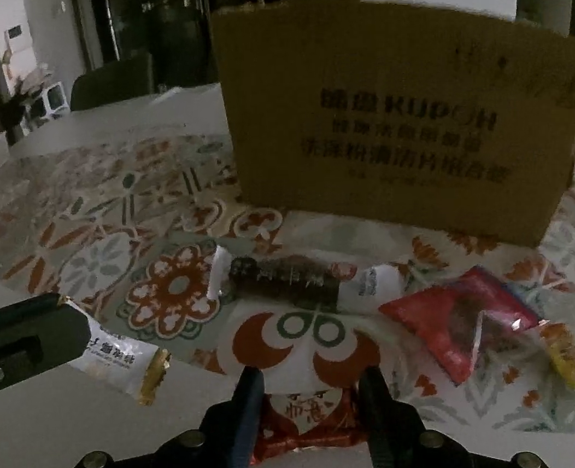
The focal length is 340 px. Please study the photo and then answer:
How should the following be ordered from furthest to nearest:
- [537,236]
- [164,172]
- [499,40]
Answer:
[164,172]
[537,236]
[499,40]

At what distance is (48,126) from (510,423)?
1.209 meters

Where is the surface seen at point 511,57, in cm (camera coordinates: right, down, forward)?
(11.2, -9.8, 13.0)

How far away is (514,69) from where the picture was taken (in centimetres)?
13.3

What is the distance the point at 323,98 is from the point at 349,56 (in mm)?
31

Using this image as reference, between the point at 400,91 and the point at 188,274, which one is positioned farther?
the point at 188,274

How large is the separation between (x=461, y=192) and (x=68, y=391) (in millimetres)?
270

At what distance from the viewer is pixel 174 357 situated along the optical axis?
0.165 metres

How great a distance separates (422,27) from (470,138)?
70 millimetres

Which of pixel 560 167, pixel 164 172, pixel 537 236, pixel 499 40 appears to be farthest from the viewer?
pixel 164 172

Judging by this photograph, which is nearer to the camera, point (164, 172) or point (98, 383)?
point (98, 383)

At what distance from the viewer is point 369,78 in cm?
17.0

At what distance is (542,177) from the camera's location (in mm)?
163

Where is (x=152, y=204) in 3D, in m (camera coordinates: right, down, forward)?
(-0.124, -0.030, 0.294)

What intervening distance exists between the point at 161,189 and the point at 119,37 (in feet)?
6.151

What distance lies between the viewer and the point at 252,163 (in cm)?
23.8

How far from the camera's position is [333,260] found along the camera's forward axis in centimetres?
20.9

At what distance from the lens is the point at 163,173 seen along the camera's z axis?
34.5 centimetres

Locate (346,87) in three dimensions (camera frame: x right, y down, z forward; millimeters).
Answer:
(32, -84, 178)

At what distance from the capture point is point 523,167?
0.541 feet

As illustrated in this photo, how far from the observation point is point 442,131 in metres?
0.174

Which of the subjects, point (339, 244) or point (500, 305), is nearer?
point (500, 305)

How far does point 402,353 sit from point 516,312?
66 millimetres
